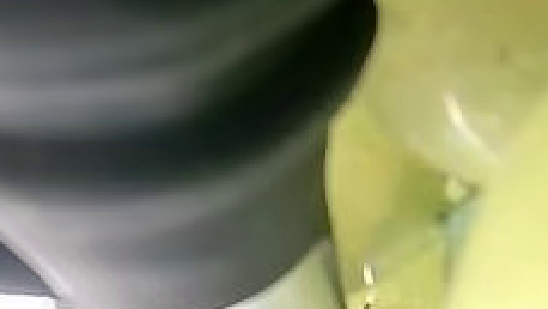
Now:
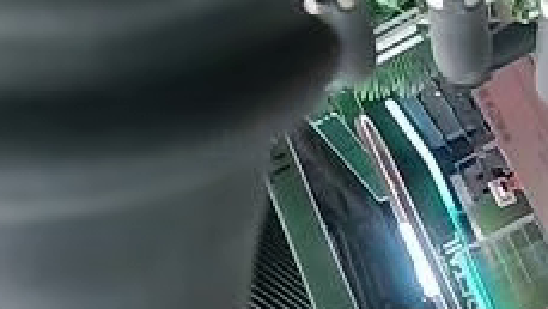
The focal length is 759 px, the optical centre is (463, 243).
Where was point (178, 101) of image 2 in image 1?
on the gripper
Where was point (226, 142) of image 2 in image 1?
on the gripper
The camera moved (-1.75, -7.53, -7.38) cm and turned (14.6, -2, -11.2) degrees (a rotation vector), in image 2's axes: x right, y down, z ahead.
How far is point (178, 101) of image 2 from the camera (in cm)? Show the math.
Same point in image 1: it moves with the camera, so can't triangulate
Depth ≈ 6.1 cm
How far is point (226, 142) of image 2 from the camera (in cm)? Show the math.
Same point in image 1: it moves with the camera, so can't triangulate
Depth ≈ 6.5 cm
